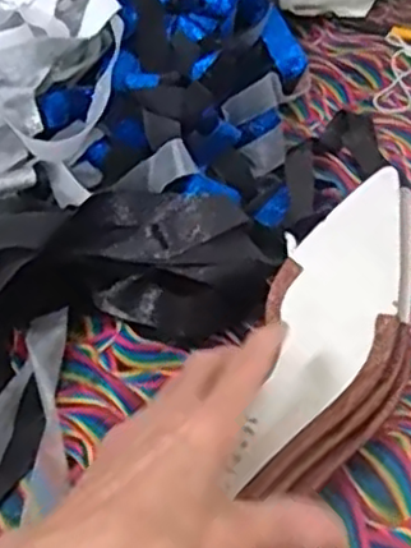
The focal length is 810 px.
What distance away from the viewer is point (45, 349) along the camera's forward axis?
50.5cm

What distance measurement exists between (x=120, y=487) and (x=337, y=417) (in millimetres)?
135

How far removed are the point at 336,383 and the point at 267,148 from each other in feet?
0.708

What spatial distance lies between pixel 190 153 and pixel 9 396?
200mm

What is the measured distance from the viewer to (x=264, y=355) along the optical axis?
1.317 feet

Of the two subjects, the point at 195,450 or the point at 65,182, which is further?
the point at 65,182

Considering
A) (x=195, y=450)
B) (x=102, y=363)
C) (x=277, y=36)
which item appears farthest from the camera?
(x=277, y=36)

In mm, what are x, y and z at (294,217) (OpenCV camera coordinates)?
(60, -38, 551)

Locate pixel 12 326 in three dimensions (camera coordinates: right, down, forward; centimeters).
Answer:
(-11.6, 3.1, 50.5)

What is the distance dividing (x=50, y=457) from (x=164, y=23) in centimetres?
35.0

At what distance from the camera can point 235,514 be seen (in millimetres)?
351

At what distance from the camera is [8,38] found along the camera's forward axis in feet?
1.785

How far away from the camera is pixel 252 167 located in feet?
1.962

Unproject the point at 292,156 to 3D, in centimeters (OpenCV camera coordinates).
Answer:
(6.5, -8.7, 59.8)

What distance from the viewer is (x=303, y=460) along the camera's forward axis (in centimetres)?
41.8

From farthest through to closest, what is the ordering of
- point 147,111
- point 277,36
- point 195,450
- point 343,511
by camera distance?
point 277,36 → point 147,111 → point 343,511 → point 195,450

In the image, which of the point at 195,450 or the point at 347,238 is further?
the point at 347,238

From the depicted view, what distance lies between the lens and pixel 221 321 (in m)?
0.484

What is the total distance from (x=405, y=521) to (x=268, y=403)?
0.094m

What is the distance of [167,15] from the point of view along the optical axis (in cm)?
64.1

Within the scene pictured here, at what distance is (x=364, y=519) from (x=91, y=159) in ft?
0.959

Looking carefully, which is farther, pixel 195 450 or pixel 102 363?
pixel 102 363

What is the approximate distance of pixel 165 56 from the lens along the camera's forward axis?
0.641 m
